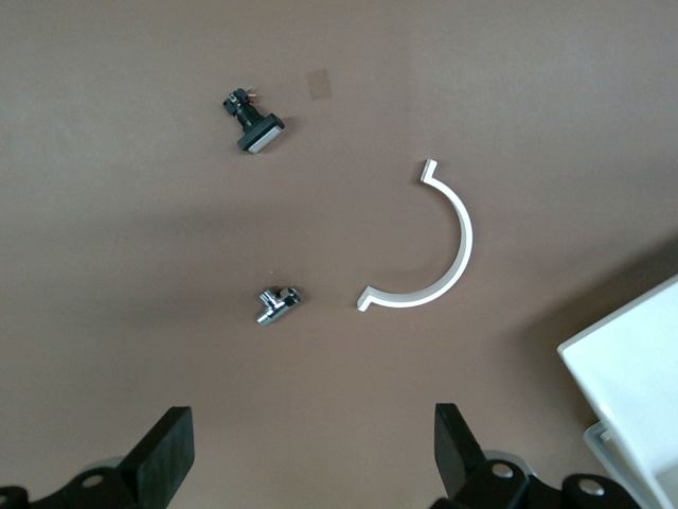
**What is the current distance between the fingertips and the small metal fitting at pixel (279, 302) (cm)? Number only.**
34.1

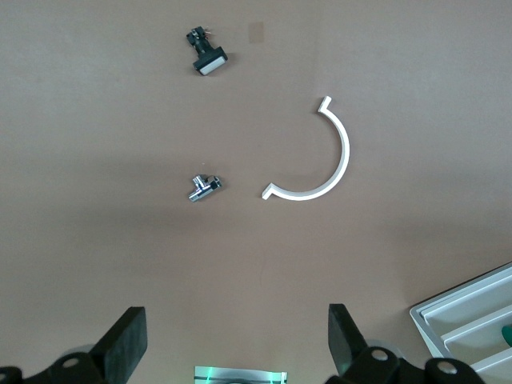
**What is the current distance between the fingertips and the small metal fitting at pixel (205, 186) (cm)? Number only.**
37.5

